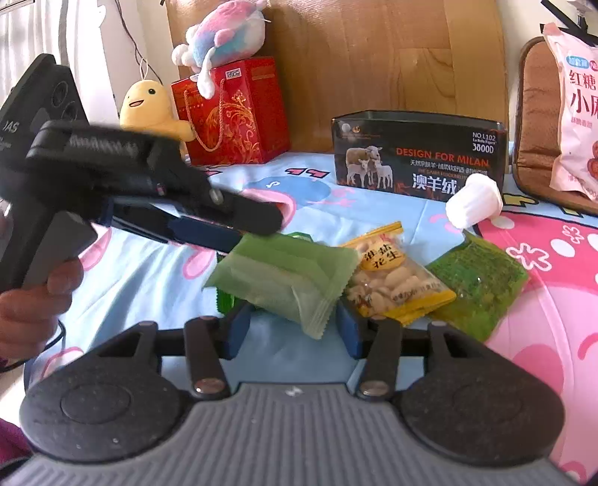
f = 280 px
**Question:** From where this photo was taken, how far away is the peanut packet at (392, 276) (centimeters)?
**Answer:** I'd say 15.0 centimeters.

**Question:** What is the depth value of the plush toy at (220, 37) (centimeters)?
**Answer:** 34.7 centimeters, roughly.

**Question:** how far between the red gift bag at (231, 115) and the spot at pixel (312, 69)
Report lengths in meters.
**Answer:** Around 0.169 meters, point to point.

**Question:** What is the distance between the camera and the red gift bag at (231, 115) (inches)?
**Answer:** Roughly 17.8 inches from the viewpoint.

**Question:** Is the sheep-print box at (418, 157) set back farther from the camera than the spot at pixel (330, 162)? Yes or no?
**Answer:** No

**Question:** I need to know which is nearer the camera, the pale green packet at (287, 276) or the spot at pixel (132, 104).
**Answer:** The pale green packet at (287, 276) is the nearer one.

